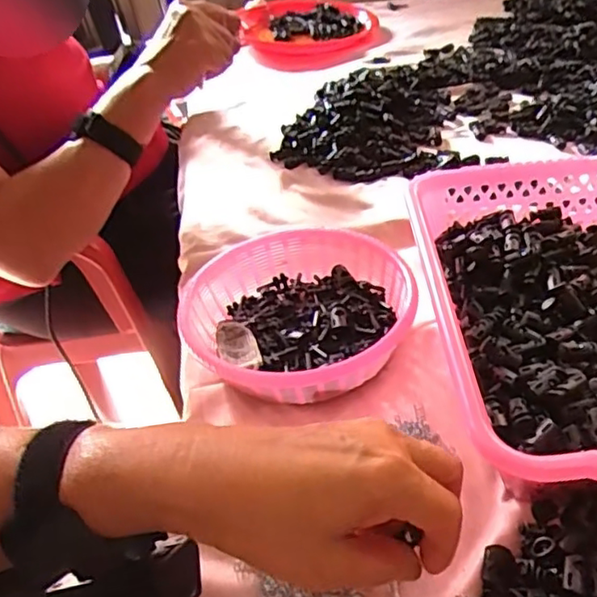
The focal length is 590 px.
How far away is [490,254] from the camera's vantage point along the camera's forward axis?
0.441 metres

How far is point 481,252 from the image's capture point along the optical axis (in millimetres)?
441

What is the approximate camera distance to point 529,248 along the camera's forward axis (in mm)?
439

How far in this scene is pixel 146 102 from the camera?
0.624m

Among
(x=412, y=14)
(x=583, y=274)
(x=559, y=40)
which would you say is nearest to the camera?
(x=583, y=274)

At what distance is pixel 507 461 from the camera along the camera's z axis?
27.1 cm

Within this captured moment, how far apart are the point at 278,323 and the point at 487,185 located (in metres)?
0.216

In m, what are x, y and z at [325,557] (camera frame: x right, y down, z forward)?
(0.012, 0.108, 0.244)

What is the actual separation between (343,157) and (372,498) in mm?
488

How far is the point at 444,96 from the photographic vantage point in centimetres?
78.7

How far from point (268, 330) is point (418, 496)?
0.759 feet

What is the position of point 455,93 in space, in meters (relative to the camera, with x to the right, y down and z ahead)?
(0.217, -0.282, 0.793)

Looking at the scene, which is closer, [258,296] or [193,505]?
[193,505]

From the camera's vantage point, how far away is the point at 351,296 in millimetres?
478

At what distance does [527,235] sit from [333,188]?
0.818 ft

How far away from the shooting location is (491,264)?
437mm

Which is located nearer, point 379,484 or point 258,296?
point 379,484

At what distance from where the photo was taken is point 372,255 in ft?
1.581

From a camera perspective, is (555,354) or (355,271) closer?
(555,354)

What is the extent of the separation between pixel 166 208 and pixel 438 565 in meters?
0.566

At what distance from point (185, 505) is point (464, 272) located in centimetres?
28.6

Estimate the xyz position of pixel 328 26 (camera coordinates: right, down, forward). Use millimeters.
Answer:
(57, -471, 1038)

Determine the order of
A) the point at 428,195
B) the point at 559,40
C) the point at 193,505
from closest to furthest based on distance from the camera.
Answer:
the point at 193,505 → the point at 428,195 → the point at 559,40
